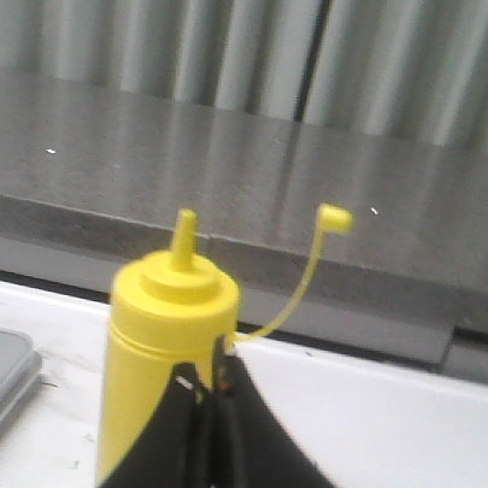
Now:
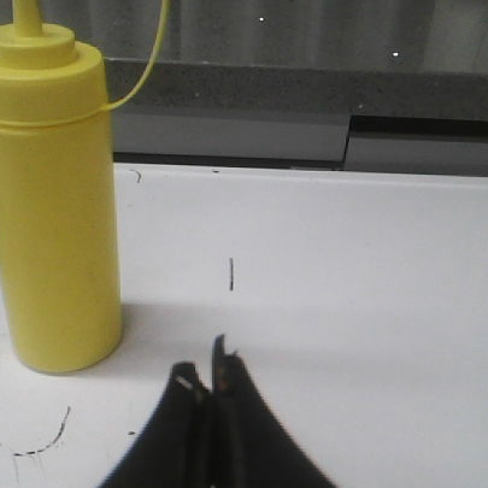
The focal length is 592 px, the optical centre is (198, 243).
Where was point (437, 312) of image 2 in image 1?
out of view
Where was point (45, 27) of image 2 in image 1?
[193, 259]
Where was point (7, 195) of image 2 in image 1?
[128, 402]
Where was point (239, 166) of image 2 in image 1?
[333, 352]
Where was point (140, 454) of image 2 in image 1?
on the gripper
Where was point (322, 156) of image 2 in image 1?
[420, 357]
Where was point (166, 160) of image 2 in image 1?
[262, 332]
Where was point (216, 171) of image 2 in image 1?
[308, 353]
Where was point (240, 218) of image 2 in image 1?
[330, 417]
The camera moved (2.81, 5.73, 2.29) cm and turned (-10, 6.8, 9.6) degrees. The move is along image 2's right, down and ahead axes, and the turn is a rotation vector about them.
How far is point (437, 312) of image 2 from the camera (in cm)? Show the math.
In image 1: out of view, so can't triangulate
Estimated depth ≈ 37.5 cm
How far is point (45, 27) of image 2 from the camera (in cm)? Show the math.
In image 1: (193, 259)
Lens distortion: small
Without the rotation = (193, 259) rotated by (10, -6.8, -9.6) degrees = (116, 162)
Shift in y = 162 − 27 = 135 px
Pixels from centre = 162 − 243 = -81 px
Depth = (focal length × move down − pixels from centre × move ahead) ÷ shift = (592 × 5.73 − (-81) × 2.29) ÷ 135 = (3392.16 − (-185.49)) ÷ 135 = 3577.65 ÷ 135 = 26.5 cm
